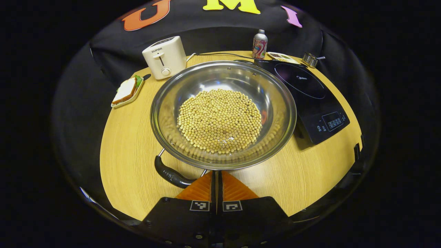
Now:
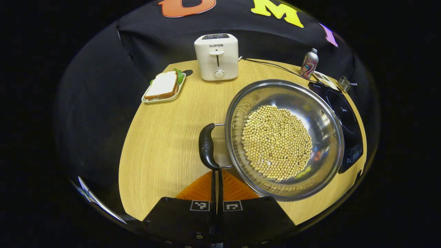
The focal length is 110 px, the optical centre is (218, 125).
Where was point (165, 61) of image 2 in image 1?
[131, 70]
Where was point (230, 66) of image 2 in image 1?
[174, 63]
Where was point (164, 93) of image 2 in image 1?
[125, 96]
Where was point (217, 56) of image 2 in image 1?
[160, 58]
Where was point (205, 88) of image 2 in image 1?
[157, 86]
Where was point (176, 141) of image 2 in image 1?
[134, 132]
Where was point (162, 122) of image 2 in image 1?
[125, 119]
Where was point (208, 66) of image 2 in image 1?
[156, 67]
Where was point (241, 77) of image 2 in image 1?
hidden
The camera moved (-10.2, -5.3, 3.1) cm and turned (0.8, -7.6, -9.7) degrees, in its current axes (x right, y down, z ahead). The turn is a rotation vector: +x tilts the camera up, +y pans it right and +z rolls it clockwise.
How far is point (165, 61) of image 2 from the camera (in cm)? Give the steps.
In image 1: (131, 70)
Lens distortion: too large to triangulate
Depth by eye: about 46.4 cm
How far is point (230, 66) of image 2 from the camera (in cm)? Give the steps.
In image 1: (174, 63)
Lens distortion: too large to triangulate
Depth by eye: about 27.4 cm
